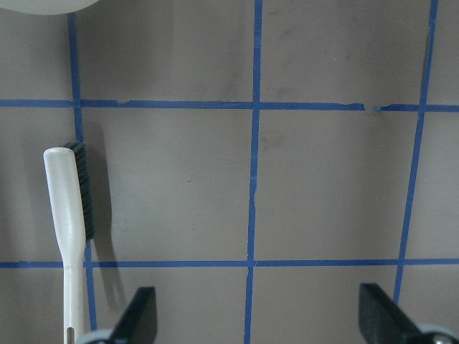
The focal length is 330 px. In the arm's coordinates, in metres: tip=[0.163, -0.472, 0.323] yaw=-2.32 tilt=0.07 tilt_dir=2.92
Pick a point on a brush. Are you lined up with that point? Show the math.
Brush: at (66, 164)
Where the gripper would land: (232, 178)
Error right in the picture ≈ -0.208 m
Error up in the picture ≈ 0.032 m
Picture right, in the arm's axes = (cos(yaw), sin(yaw)) = (cos(-2.32), sin(-2.32)) = (-0.681, -0.732)
Picture up, in the arm's axes = (-sin(yaw), cos(yaw)) = (0.732, -0.681)
Move = error right × picture right + error up × picture up = -0.208 × (-0.681, -0.732) + 0.032 × (0.732, -0.681) = (0.165, 0.130) m
Target = tip + move = (0.163, -0.472) + (0.165, 0.130) = (0.328, -0.342) m
Length of the move = √(0.165² + 0.130²) = 0.210 m
Lined up (within 0.02 m)? 0.210 ≥ 0.02, so no
